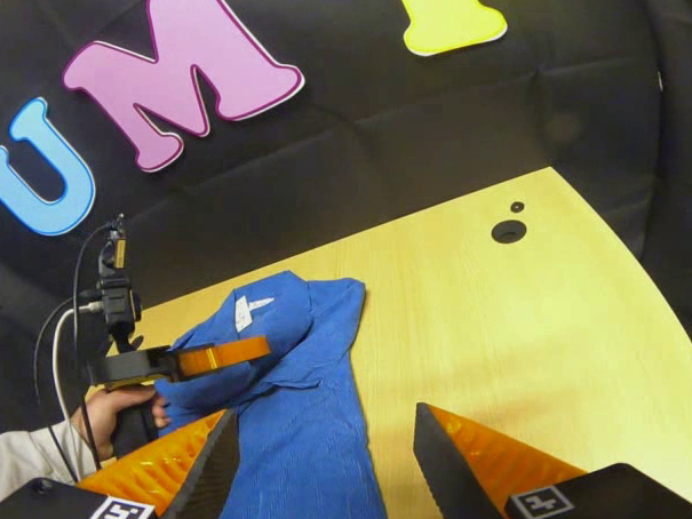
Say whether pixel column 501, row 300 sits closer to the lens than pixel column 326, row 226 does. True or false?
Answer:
True
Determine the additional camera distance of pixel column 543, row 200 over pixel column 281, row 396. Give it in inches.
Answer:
4.1 inches
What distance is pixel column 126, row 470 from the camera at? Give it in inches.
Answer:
3.2 inches
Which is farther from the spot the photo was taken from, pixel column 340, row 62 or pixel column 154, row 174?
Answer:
Pixel column 154, row 174
